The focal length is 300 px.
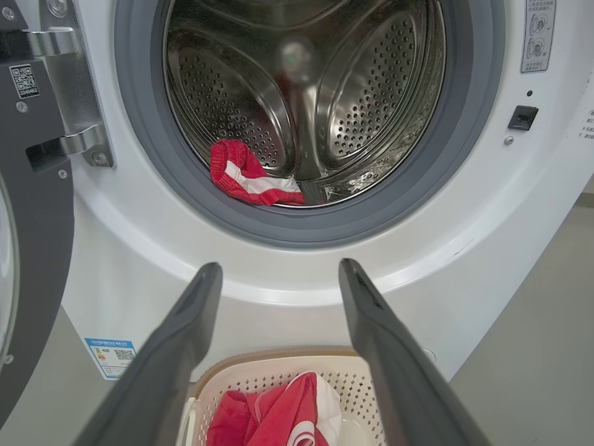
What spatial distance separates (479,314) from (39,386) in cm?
66.7

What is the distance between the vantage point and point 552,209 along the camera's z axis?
0.316m

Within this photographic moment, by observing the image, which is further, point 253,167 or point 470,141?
point 253,167

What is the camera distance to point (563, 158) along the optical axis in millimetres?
285

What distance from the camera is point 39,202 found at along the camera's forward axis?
0.678ft

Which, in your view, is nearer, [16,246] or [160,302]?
[16,246]

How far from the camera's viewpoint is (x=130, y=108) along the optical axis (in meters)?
0.252

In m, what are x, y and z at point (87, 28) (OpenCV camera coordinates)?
(-0.159, -0.148, 0.214)

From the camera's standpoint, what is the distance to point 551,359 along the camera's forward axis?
588 mm

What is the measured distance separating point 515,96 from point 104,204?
0.400m

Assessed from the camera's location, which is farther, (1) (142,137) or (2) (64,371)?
(2) (64,371)

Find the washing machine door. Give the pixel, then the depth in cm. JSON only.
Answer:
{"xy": [42, 235], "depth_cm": 21.4}

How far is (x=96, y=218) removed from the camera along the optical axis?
29.2cm

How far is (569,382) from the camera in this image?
549mm

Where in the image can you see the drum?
(364, 105)

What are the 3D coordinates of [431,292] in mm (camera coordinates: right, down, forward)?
(165, 87, 379)

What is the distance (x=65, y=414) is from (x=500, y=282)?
635 millimetres

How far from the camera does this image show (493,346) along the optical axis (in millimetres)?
603

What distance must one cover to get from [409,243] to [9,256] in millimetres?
360
